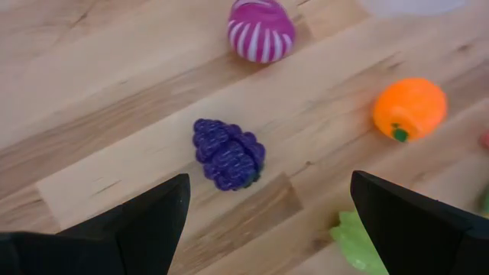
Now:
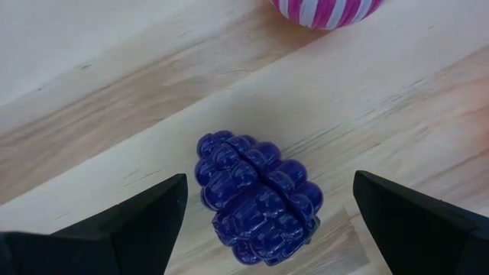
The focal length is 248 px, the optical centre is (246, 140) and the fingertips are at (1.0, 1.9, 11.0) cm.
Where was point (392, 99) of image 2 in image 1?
[306, 104]
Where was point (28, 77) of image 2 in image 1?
[87, 87]
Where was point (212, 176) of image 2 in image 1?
[203, 140]
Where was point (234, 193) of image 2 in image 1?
[216, 147]
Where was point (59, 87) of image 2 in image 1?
[106, 94]
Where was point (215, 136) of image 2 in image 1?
[205, 119]
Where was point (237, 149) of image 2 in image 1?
[218, 124]
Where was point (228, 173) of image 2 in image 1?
[213, 136]
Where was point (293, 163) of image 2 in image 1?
[249, 132]
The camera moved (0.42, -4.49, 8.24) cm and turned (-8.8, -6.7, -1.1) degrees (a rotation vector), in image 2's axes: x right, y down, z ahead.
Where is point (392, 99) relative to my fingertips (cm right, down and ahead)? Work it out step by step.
In image 1: (306, 104)
Lens distortion: small
Without the rotation = (306, 104) rotated by (8.8, 6.7, 1.1) degrees = (342, 63)
Parallax in x = 342 - 392 = -50 px
Pixels from centre = 342 - 246 = 96 px
Depth = (focal length * move right - pixels from centre * move ahead) / parallax = (248 * 0.42 - 96 * 8.24) / (-50) = (104.16 - 791.04) / (-50) = -686.88 / (-50) = 13.7 cm
Right of the camera = (x - centre x) * depth / focal length = (392 - 246) * 13.7 / 248 = 8.1 cm
Down from the camera = (y - centre y) * depth / focal length = (99 - 140) * 13.7 / 248 = -2.3 cm
Offset = (right, down, depth) - fingertips = (8.1, -2.3, 13.7) - (1.0, 1.9, 11.0) = (7.1, -4.2, 2.7) cm
Between the fingers? no
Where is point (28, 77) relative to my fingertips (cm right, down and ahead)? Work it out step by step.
In image 1: (87, 87)
Lens distortion: small
Without the rotation = (87, 87) rotated by (8.8, 6.7, 1.1) degrees = (121, 48)
Parallax in x = 121 - 28 = 93 px
Pixels from centre = 121 - 246 = -125 px
Depth = (focal length * move right - pixels from centre * move ahead) / parallax = (248 * 0.42 - (-125) * 8.24) / 93 = (104.16 - (-1030)) / 93 = 1134.16 / 93 = 12.2 cm
Right of the camera ≈ -10.9 cm
Down from the camera ≈ -3.1 cm
Offset = (right, down, depth) - fingertips = (-10.9, -3.1, 12.2) - (1.0, 1.9, 11.0) = (-11.9, -5.0, 1.2) cm
Between the fingers? no
